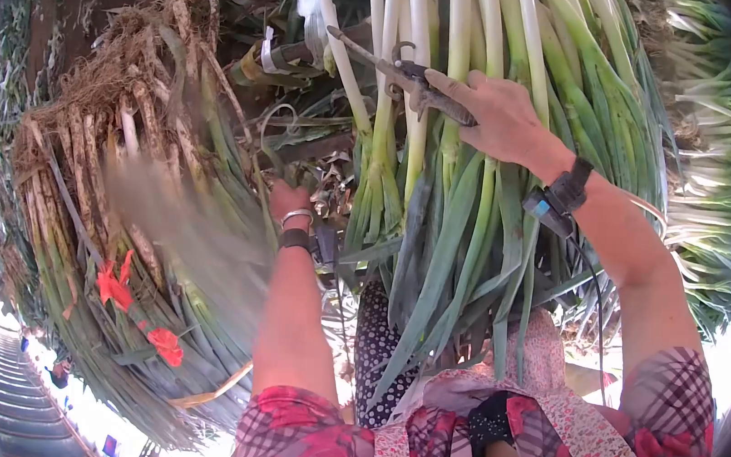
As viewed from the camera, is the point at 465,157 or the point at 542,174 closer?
the point at 542,174

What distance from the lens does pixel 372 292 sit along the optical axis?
710mm

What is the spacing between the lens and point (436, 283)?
40.8 cm

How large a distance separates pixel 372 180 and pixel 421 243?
5.40 inches

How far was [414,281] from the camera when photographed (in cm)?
52.4

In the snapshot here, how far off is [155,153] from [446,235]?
1.508 feet

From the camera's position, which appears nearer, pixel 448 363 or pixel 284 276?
pixel 284 276

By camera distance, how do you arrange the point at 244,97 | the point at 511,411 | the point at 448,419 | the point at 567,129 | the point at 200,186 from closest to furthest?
the point at 511,411
the point at 448,419
the point at 567,129
the point at 200,186
the point at 244,97

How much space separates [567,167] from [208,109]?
51.9cm

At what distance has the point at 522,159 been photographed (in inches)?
9.87

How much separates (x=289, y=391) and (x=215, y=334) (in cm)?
35.9

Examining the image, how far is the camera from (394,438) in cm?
20.3

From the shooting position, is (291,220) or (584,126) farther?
(291,220)

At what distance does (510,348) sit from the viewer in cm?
44.3

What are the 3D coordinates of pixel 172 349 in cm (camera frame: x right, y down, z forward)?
(-29.7, 18.8, 32.8)

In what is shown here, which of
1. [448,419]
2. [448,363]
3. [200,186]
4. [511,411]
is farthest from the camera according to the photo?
[448,363]

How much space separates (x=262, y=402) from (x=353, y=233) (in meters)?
0.369

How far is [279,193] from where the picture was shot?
467 mm

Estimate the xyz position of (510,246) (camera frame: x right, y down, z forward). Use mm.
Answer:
(191, 23, 333)

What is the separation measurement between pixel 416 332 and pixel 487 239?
185 mm

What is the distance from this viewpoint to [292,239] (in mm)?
409

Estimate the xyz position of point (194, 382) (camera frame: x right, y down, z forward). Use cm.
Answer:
(-34.2, 31.1, 42.2)

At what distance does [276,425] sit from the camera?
0.550ft
